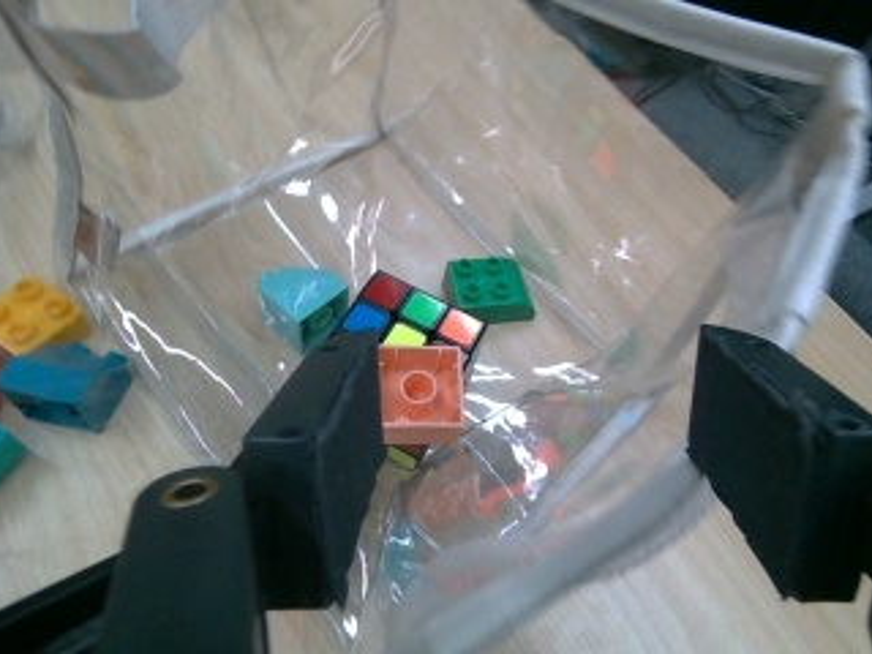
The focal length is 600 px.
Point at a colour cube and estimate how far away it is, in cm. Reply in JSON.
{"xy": [418, 312], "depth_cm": 25.4}
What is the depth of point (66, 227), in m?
0.258
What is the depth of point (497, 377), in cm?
31.2
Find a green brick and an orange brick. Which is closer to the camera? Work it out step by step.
Green brick: pixel (491, 287), depth ≈ 31.7 cm
Orange brick: pixel (421, 393), depth ≈ 21.8 cm
Compare the depths: 21.8 < 31.7
Closer to the camera: orange brick
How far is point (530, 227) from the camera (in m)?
0.375
